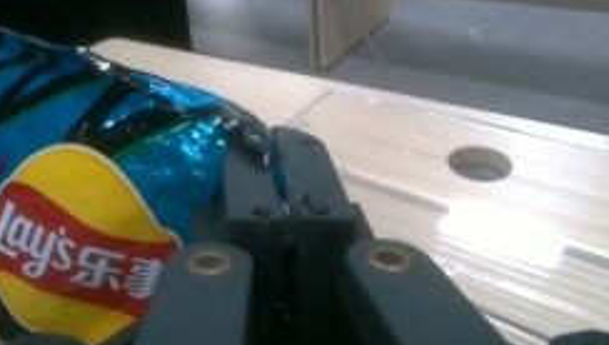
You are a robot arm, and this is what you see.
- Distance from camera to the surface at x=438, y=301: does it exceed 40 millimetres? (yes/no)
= yes
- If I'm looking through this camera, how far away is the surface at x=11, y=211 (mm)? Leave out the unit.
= 128
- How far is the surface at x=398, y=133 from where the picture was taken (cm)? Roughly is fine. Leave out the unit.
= 53
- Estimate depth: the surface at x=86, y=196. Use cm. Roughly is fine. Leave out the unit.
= 12
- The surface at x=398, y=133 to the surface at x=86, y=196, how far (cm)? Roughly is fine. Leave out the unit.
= 43
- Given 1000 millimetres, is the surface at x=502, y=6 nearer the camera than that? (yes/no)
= no
